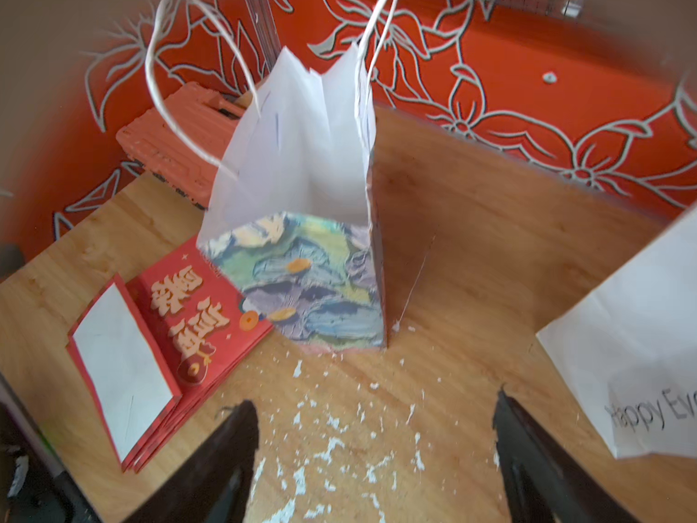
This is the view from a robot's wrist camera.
how far is the white paper bag at 690,335 away from the gripper tips
Answer in mm. Roughly is fine. Answer: Close to 288 mm.
How far forward until the jaws are level with the floral paper bag at 309,239 (mm)? Roughly is fine. Answer: 128 mm ahead.
Should the jaws be shifted right to match up with the floral paper bag at 309,239? Return a boolean. Answer: false
